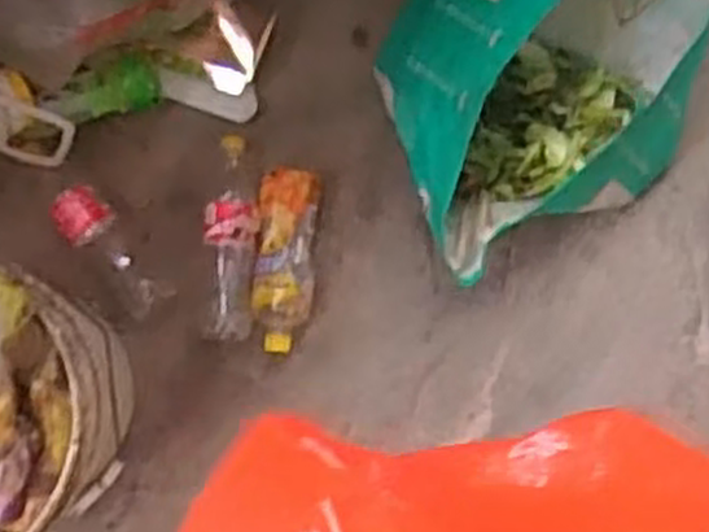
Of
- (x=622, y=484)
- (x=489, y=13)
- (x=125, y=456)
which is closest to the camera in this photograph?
(x=622, y=484)

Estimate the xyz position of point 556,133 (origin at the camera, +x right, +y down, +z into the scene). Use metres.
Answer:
(0.251, -0.165, 1.249)

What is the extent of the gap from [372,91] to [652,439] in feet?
2.41

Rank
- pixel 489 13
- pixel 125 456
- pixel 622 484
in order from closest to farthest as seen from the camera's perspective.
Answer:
1. pixel 622 484
2. pixel 489 13
3. pixel 125 456

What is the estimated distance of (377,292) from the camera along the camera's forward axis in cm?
125.9

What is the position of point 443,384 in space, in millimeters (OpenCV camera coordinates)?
(112, 147, 1262)

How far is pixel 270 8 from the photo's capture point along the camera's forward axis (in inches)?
49.42

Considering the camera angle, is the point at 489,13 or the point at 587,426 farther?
the point at 489,13

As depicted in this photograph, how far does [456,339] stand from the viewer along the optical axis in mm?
1267

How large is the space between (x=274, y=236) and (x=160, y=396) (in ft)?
0.76

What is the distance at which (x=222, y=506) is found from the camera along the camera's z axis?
20.67 inches

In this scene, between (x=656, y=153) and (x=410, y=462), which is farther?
(x=656, y=153)

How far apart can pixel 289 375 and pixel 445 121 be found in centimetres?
35.9

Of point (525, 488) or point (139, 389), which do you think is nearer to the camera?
point (525, 488)

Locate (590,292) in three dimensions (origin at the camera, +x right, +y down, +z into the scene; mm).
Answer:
(300, 34, 1274)

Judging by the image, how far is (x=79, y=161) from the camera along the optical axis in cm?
125.9

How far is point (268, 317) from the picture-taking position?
47.65 inches

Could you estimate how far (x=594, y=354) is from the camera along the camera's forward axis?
4.172ft

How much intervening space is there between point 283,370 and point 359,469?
0.61 m

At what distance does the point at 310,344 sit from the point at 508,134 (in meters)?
0.35

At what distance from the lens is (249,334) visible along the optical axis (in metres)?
1.23

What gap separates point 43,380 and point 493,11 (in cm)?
59.2

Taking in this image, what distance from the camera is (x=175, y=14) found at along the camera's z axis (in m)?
1.19
